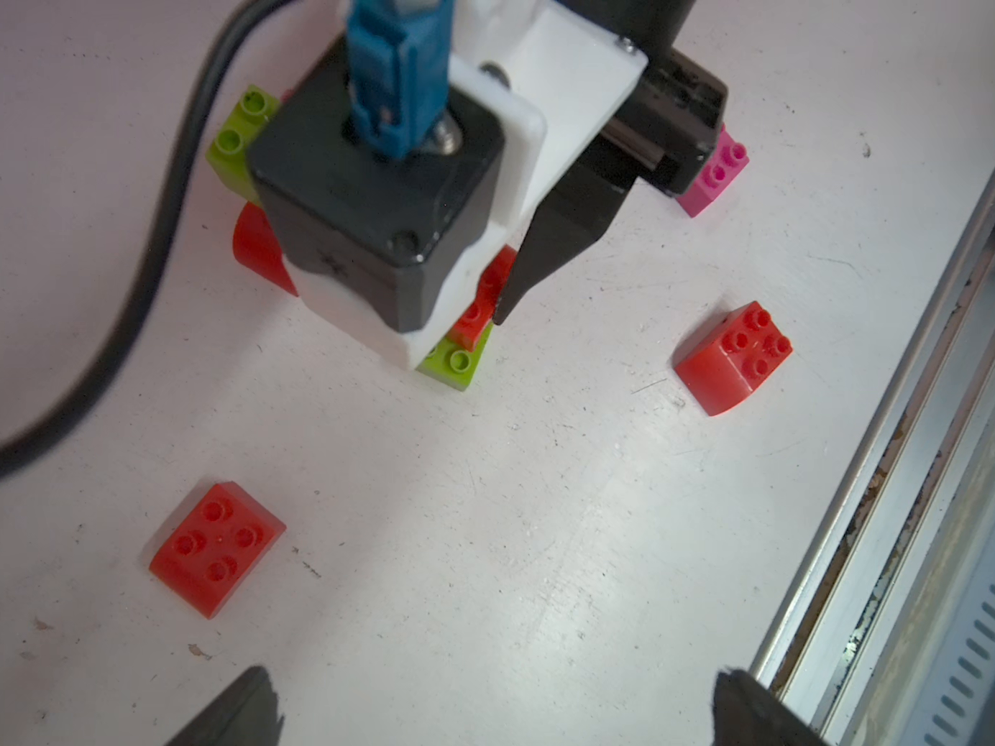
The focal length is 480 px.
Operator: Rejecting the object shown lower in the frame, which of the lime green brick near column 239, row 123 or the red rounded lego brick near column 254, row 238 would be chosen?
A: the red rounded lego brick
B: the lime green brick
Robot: B
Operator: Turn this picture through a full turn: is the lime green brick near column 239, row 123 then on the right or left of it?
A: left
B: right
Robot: A
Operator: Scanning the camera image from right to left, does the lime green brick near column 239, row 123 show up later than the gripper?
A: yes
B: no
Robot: A
